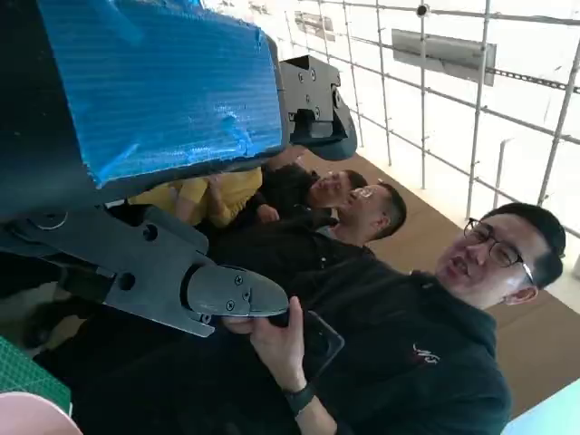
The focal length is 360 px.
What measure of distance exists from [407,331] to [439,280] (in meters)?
0.129

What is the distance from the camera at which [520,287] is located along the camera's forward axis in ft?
2.084

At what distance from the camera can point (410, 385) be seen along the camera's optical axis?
56.9 cm

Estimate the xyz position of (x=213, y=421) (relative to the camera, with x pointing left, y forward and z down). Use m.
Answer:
(0.121, 0.568, 0.325)

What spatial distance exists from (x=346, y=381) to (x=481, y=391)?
8.26 inches

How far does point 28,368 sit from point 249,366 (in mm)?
320

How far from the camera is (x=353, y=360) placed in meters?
0.614

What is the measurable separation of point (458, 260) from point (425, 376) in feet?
0.731

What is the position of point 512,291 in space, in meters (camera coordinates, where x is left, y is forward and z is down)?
(-0.406, 0.639, 0.130)

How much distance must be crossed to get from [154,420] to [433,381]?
463mm

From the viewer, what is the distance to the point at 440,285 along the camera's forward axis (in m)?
0.685

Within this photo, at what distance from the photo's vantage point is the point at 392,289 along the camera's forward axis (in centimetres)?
72.0

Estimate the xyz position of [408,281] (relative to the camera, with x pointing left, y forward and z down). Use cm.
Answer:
(-24.7, 73.5, 12.8)

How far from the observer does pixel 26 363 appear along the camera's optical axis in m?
0.468

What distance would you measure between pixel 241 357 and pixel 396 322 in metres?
0.288

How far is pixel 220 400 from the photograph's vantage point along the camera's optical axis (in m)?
0.590

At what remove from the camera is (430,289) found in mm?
693

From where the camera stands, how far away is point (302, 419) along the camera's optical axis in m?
0.537
